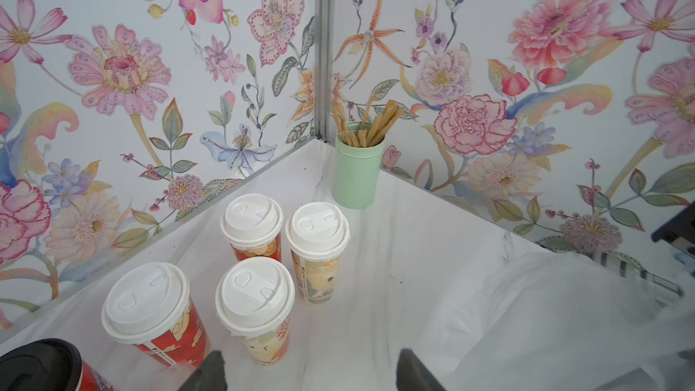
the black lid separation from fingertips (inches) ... 12.3
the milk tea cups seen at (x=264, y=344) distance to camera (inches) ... 12.8
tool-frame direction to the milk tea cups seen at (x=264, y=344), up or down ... down
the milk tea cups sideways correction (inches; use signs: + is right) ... -2.3
